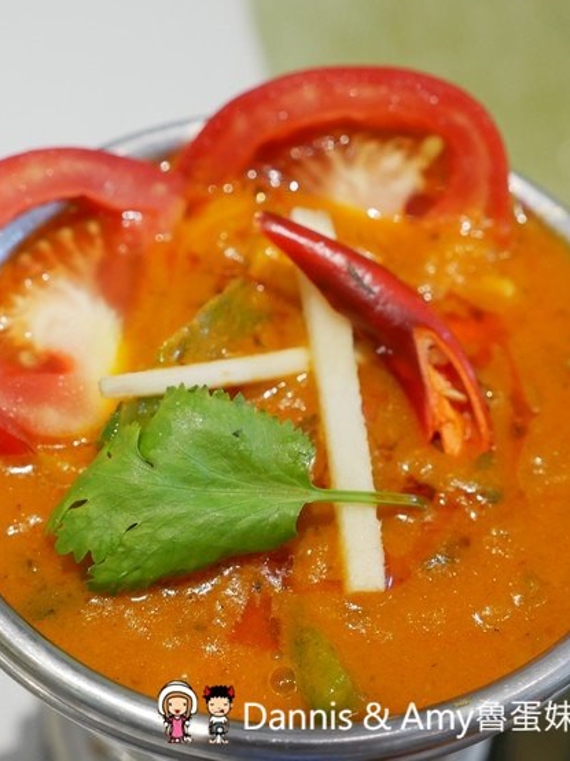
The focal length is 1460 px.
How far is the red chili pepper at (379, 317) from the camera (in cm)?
25.6
